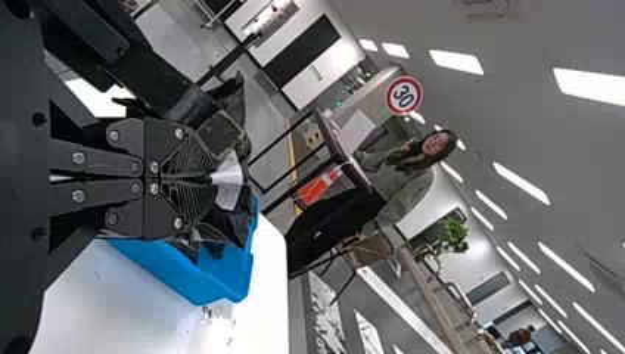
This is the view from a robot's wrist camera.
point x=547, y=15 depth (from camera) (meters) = 2.389
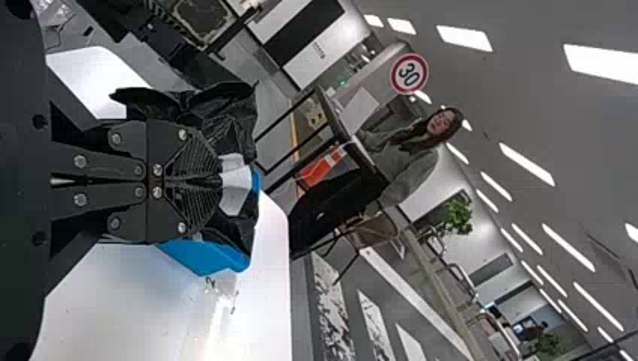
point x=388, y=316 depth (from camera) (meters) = 3.520
